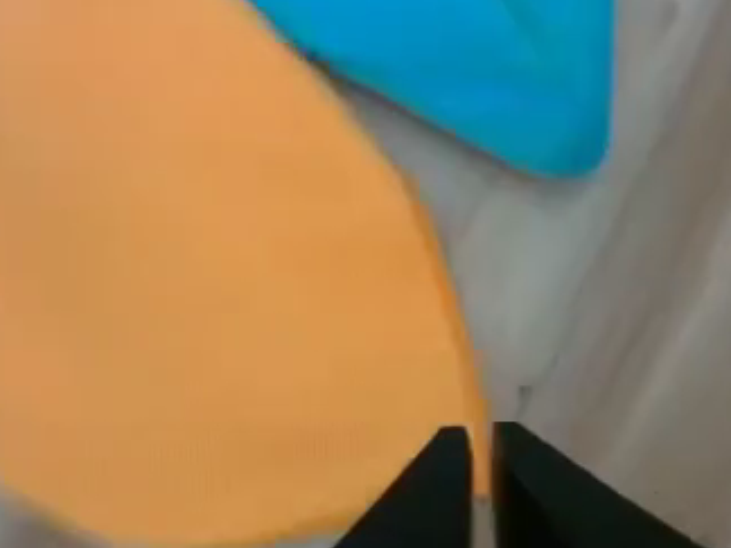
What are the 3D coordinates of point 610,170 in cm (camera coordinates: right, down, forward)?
(7.9, -3.3, 23.4)

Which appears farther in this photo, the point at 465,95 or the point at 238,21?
the point at 238,21

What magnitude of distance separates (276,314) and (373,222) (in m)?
0.043

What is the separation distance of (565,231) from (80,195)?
161 mm

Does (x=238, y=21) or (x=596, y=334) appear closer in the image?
(x=596, y=334)

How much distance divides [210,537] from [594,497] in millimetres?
172

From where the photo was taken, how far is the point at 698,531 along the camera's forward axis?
0.211 m

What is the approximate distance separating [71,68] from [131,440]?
0.423 ft

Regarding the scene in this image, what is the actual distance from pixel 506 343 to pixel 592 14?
110mm

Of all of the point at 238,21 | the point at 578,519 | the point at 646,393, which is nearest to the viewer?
the point at 578,519

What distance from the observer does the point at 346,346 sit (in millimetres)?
231

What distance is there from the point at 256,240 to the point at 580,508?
181 millimetres

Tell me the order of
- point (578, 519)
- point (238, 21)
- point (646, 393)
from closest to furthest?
point (578, 519), point (646, 393), point (238, 21)

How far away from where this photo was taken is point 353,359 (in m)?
0.230

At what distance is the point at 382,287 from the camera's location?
233mm

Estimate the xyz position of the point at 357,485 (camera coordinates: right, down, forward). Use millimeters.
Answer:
(-2, 66, 223)

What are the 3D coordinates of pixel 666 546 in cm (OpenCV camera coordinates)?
(2.8, 2.5, 6.4)

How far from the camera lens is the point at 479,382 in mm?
226

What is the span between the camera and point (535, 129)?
22.1 centimetres

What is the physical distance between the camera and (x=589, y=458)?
0.219m

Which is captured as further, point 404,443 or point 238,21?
point 238,21

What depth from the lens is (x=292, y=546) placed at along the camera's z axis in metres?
0.224

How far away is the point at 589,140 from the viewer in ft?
0.742
